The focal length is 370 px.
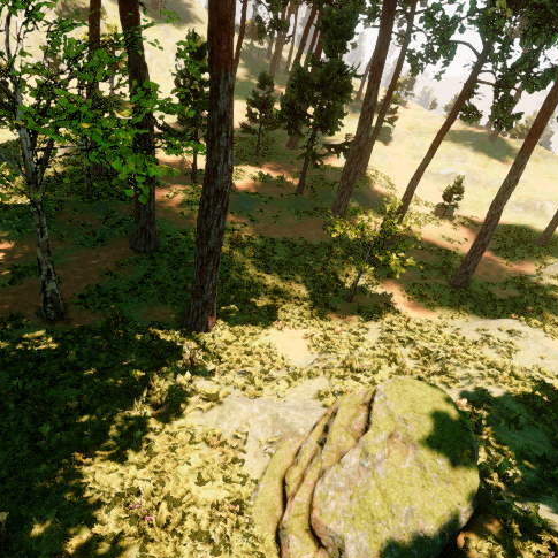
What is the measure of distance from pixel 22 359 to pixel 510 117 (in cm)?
2660

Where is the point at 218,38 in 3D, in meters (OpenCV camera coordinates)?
(-1.52, -6.07, 10.08)

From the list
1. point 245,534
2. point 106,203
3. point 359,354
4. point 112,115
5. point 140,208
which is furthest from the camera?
point 106,203

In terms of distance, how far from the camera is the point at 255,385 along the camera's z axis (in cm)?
1035

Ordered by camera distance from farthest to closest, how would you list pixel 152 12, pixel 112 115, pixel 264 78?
pixel 152 12 > pixel 264 78 > pixel 112 115

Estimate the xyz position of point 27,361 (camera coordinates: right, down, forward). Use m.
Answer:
(-7.31, 2.46, 10.87)

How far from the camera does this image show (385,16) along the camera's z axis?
19.2 meters

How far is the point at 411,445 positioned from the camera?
586cm

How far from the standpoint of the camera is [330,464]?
615 centimetres

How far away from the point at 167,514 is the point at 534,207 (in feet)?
139

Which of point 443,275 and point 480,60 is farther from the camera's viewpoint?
point 443,275

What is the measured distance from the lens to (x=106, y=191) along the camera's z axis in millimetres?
23784

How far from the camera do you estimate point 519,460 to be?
26.2 feet

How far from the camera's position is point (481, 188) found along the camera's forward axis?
131 ft

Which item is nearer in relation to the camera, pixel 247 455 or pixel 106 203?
pixel 247 455

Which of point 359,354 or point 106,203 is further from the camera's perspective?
point 106,203

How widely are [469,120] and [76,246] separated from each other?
2310cm

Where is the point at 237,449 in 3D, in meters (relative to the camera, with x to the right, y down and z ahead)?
(-0.89, 3.74, 7.78)

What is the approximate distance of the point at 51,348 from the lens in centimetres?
1176

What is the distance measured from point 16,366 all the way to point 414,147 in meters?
47.8

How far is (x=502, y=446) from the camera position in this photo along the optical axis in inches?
327

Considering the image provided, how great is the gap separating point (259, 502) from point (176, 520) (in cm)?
144

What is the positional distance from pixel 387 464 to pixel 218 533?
307 centimetres
